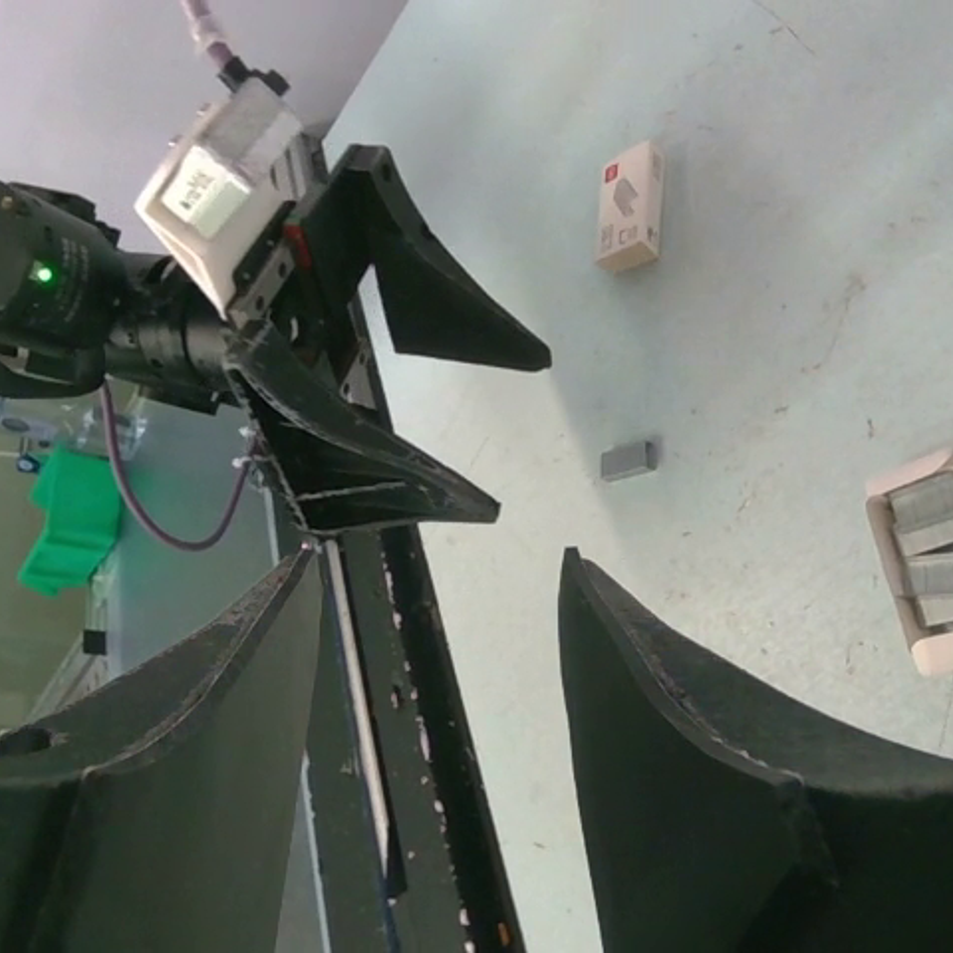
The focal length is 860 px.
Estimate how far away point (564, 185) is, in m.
0.472
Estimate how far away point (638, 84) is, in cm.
43.9
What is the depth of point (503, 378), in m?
0.479
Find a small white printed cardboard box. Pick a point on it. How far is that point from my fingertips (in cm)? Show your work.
Where the fingertips would meet: pixel (436, 574), depth: about 14.9 cm
Small white printed cardboard box: pixel (628, 207), depth: about 40.2 cm
Ahead = object depth - fingertip depth = 40.2 - 14.9 = 25.3 cm
Right of the fingertips: about 8.7 cm
Down from the fingertips: about -14.3 cm
Distance = sqrt(ahead^2 + right^2 + down^2) = sqrt(25.3^2 + 8.7^2 + (-14.3)^2) = 30.3 cm
